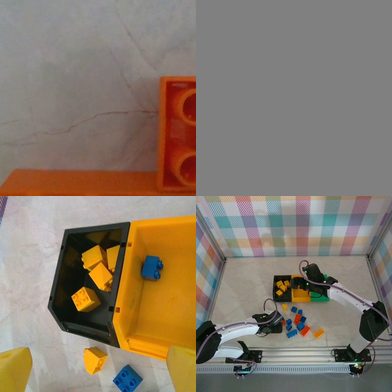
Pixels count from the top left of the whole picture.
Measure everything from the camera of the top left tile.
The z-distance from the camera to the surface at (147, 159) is 9.5 centimetres.
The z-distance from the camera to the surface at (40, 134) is 9.3 centimetres.
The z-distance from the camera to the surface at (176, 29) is 9.3 centimetres.
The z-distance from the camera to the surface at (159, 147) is 7.6 centimetres.
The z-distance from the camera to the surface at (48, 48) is 9.1 centimetres.
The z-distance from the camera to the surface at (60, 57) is 9.2 centimetres.
